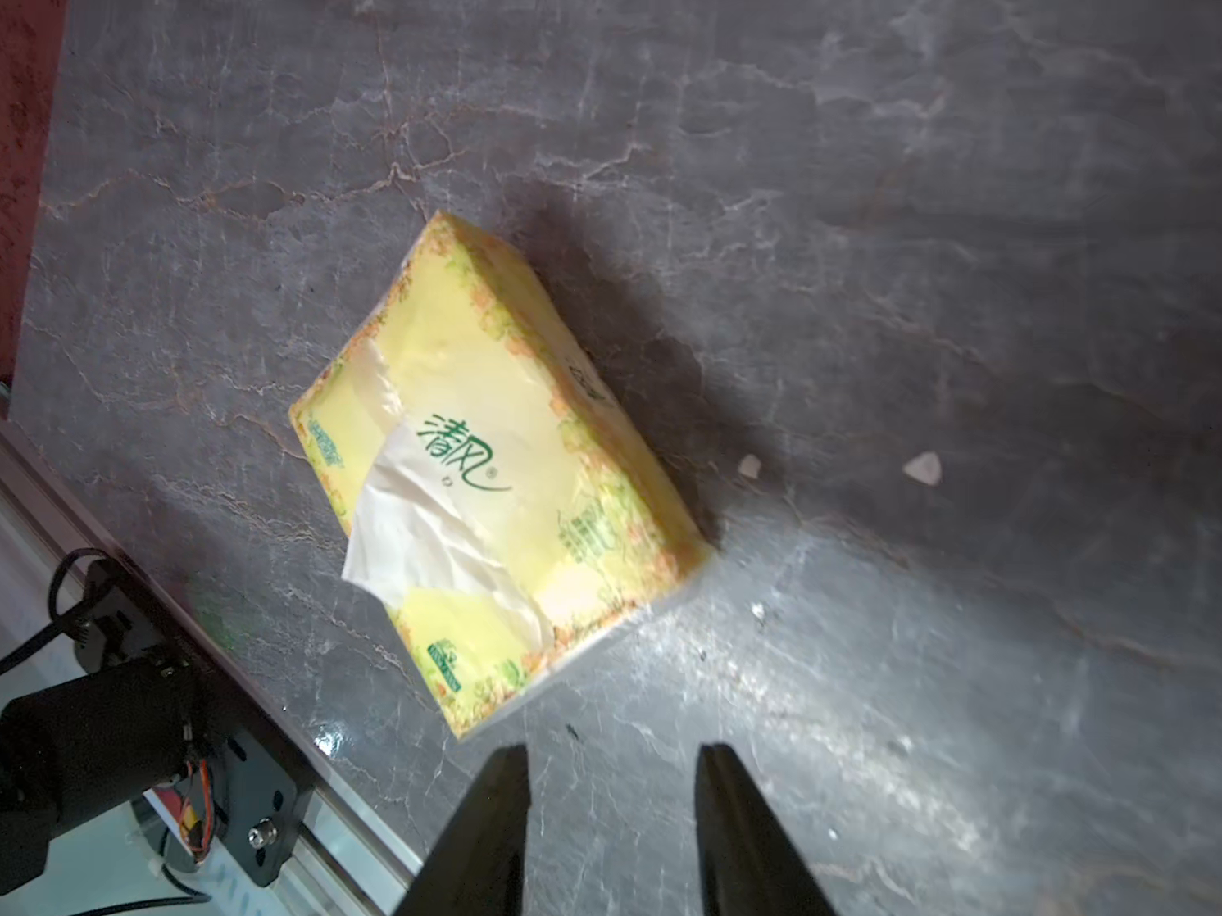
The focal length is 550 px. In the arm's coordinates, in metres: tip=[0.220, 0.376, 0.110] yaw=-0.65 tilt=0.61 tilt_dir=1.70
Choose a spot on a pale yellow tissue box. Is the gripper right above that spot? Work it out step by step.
Pale yellow tissue box: at (499, 479)
Where the gripper would land: (734, 622)
Gap right in the picture ≈ -0.051 m
Gap up in the picture ≈ 0.045 m
Picture right, in the arm's axes = (cos(yaw), sin(yaw)) = (cos(-0.65), sin(-0.65)) = (0.796, -0.605)
Picture up, in the arm's axes = (-sin(yaw), cos(yaw)) = (0.605, 0.796)
Move = gap right * picture right + gap up * picture up = -0.051 * (0.796, -0.605) + 0.045 * (0.605, 0.796) = (-0.013, 0.067) m
Target = tip + move = (0.220, 0.376) + (-0.013, 0.067) = (0.207, 0.443) m
Length of the move = sqrt((-0.013)^2 + 0.067^2) = 0.068 m
Lined up (within 0.02 m)? 0.068 >= 0.02, so no
